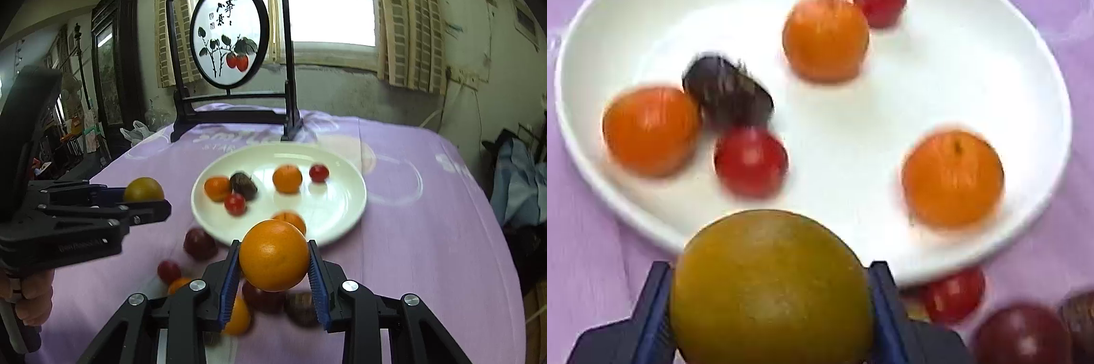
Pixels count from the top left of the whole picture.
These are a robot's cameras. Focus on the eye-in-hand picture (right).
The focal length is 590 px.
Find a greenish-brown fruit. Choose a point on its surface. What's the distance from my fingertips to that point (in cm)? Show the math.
Where the fingertips would meet: pixel (765, 287), depth ≈ 13.1 cm
Greenish-brown fruit: pixel (771, 311), depth ≈ 9.5 cm
Forward = object depth - fingertip depth = 9.5 - 13.1 = -3.6 cm
Right of the fingertips ≈ 0.1 cm
Down from the fingertips ≈ -0.5 cm
Distance = sqrt(forward^2 + right^2 + down^2) = sqrt((-3.6)^2 + 0.1^2 + (-0.5)^2) = 3.6 cm
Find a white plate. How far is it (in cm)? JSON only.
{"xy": [1025, 70], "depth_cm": 30.2}
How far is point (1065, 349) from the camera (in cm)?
18.7
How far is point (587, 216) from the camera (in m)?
0.254
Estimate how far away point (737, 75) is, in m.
0.260
